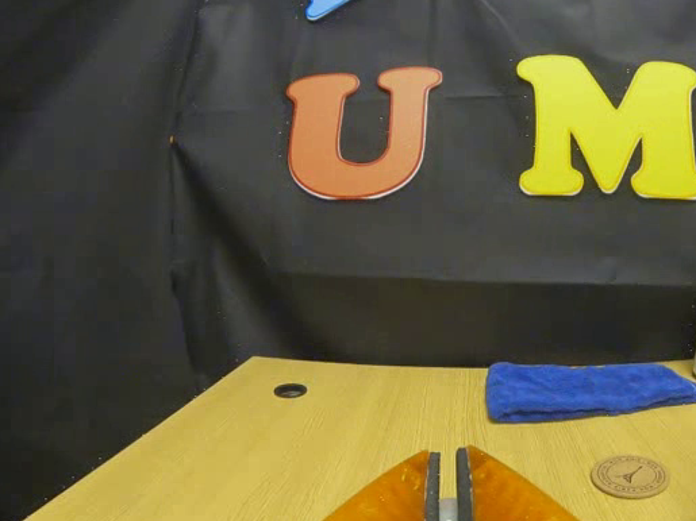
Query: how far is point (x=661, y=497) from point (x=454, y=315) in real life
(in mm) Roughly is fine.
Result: Measured in 3D, the distance from point (x=454, y=315) to point (x=661, y=497) is 482 mm.
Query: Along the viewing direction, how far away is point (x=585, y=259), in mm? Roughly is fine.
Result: Along the camera's viewing axis, point (x=585, y=259) is 630 mm out.
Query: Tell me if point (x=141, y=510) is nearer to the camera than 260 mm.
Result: No
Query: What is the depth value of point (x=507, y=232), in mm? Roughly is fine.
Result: The image puts point (x=507, y=232) at a depth of 682 mm.
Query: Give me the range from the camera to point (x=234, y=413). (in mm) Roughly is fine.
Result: In camera coordinates, point (x=234, y=413) has a depth of 580 mm.
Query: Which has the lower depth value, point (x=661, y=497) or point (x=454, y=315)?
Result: The nearer to the camera, of point (x=661, y=497) and point (x=454, y=315), is point (x=661, y=497).
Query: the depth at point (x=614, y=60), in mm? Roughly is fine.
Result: The distance from the camera to point (x=614, y=60) is 591 mm.
